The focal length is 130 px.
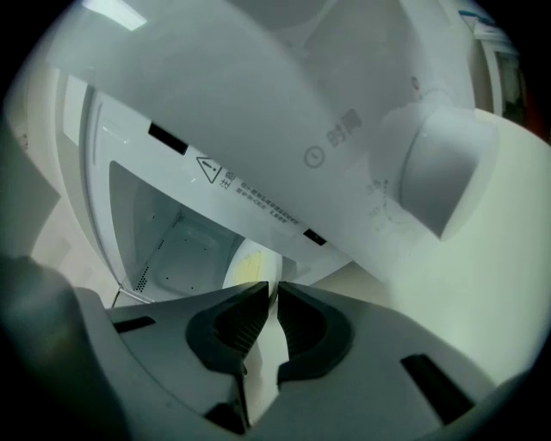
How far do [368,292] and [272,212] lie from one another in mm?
138

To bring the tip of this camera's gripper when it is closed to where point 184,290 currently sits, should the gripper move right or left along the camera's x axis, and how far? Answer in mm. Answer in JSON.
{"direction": "left", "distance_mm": 215}

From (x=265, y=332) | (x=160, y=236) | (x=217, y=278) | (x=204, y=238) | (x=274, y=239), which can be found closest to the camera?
(x=274, y=239)

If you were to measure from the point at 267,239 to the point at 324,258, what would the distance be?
0.189 feet

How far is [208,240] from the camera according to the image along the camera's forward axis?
1.351 ft

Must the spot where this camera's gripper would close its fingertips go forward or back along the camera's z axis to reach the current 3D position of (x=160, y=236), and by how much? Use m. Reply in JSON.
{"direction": "forward", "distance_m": 0.170}

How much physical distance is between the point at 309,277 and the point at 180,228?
0.399 meters

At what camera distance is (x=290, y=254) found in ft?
0.381

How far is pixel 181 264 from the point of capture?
0.300 meters

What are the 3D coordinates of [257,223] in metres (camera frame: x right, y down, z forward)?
(-0.010, 0.002, 0.079)

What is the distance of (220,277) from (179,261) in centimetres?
12.5

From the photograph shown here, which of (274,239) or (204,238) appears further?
(204,238)

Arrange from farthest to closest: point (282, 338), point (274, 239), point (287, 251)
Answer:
point (282, 338) → point (287, 251) → point (274, 239)

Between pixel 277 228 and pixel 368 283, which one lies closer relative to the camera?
pixel 277 228

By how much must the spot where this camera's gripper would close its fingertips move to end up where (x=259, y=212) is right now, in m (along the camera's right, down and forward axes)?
(-0.001, -0.058, -0.034)

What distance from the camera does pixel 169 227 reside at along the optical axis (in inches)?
12.51

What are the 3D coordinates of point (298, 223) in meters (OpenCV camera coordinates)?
(0.015, 0.002, 0.080)

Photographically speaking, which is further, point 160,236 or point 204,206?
point 160,236

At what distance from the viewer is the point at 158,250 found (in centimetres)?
26.4

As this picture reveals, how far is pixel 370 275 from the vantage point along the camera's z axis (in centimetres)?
12.1

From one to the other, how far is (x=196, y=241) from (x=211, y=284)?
148mm

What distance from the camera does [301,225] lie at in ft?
0.267

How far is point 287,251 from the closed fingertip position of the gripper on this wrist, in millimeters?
32

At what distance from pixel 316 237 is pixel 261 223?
4.1 centimetres

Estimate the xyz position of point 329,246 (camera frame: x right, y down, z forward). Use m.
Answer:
(0.044, 0.021, 0.099)

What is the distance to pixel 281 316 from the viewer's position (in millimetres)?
96

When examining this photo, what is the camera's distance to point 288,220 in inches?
3.05
